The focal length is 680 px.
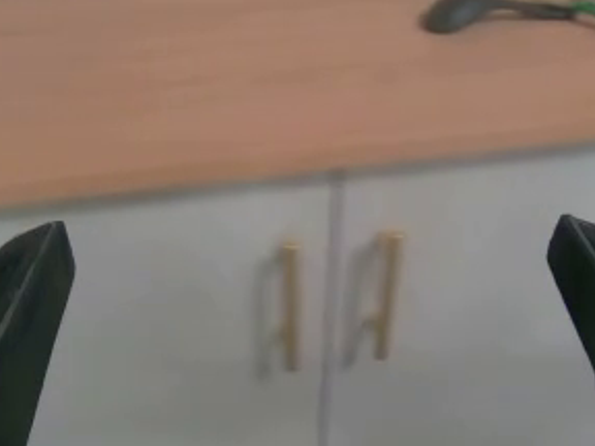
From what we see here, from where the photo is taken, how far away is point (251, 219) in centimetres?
50.6

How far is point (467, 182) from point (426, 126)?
0.220ft

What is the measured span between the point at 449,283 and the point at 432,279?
19 millimetres

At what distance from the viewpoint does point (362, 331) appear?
0.626 m

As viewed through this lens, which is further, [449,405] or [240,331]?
[449,405]

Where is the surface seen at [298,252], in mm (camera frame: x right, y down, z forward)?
(0, 24, 531)

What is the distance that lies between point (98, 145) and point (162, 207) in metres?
0.062

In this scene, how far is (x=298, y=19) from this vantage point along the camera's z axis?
2.119 feet

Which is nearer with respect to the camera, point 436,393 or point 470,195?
point 470,195

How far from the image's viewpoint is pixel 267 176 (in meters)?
0.472

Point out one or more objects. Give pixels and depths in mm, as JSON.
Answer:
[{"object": "spoon", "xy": [484, 11], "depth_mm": 618}]

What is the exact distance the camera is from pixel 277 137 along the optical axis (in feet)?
1.573

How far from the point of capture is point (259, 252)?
532 millimetres

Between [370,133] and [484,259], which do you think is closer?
[370,133]

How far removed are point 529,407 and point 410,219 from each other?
36.4 centimetres

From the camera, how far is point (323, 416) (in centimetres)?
70.9

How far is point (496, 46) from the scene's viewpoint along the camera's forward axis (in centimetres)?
59.0

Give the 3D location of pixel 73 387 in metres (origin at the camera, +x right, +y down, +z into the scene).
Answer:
(-0.205, 0.150, 0.599)
